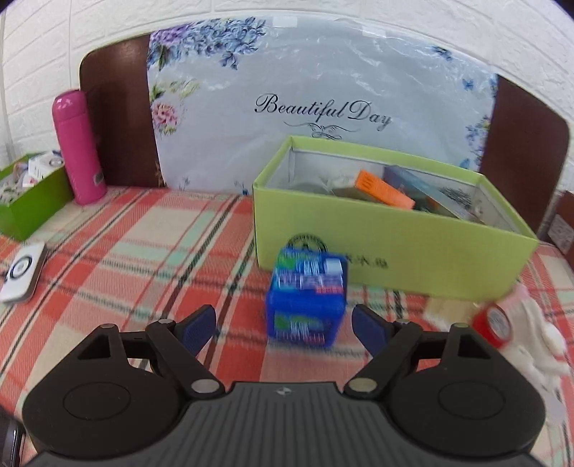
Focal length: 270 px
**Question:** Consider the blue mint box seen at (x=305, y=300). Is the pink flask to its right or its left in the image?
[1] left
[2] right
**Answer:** [1]

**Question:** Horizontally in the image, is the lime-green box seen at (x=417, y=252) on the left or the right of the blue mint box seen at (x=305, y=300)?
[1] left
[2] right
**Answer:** [2]

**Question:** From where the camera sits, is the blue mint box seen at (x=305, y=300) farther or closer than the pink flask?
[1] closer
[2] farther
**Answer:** [1]

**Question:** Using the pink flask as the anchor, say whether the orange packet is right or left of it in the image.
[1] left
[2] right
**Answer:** [2]

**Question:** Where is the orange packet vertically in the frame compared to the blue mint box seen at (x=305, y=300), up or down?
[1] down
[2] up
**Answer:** [2]

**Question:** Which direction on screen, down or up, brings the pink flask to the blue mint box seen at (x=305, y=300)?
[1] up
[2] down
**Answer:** [2]

